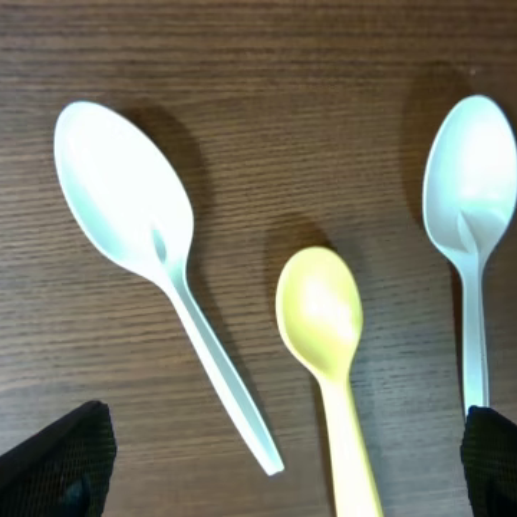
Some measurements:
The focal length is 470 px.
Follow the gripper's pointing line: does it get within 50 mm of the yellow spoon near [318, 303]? Yes
